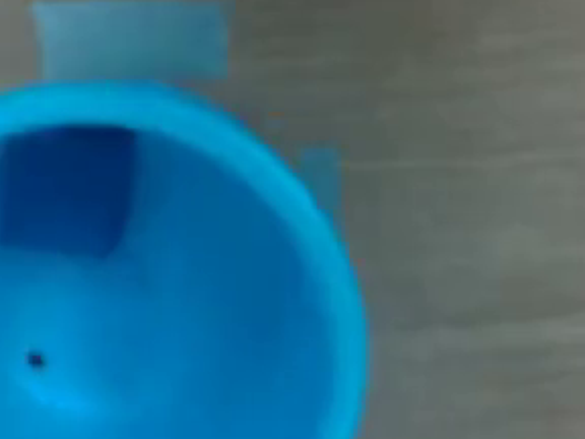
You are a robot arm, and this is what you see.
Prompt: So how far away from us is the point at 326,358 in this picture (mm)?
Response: 234 mm

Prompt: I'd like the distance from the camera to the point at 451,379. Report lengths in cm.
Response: 30.9 cm

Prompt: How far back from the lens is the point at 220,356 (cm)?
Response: 29.4 cm

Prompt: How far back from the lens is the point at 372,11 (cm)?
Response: 28.7 cm

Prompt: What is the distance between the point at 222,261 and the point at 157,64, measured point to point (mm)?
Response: 49 mm

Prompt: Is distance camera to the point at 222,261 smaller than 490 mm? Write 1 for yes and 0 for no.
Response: 1

